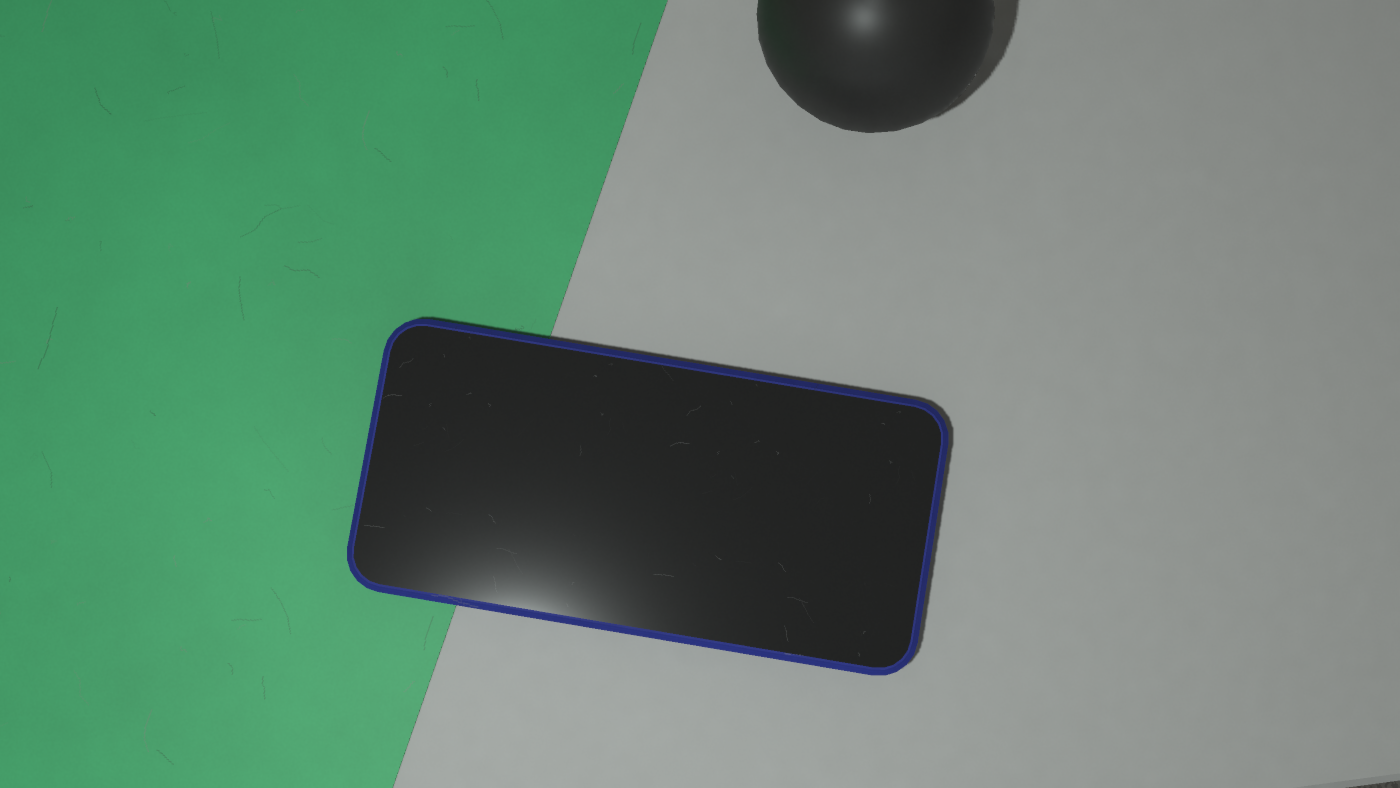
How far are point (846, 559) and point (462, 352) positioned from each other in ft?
0.351

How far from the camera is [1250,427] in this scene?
0.459 metres

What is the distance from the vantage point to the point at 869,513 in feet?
1.471

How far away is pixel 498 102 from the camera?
467 millimetres

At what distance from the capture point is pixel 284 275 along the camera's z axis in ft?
1.520

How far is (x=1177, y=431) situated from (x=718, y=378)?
11.6 cm

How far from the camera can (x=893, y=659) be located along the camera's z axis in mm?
445

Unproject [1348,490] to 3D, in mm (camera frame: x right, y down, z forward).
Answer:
(162, 24, 458)

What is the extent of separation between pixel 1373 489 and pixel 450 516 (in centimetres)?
22.9

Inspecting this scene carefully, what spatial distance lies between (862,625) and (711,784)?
0.054m

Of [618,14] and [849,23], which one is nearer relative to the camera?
[849,23]

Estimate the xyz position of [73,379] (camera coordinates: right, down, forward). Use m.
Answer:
(-0.157, -0.004, 0.461)

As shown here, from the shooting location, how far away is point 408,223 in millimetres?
464

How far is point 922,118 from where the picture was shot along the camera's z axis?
437mm

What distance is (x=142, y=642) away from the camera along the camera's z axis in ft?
1.490

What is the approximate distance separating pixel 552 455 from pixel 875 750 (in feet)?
0.353

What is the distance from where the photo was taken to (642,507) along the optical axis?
449 mm

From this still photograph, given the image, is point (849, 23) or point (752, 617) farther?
point (752, 617)

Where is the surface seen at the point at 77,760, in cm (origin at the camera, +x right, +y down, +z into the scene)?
(-15.3, 9.0, 45.1)

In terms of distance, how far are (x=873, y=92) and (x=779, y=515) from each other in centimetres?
10.4
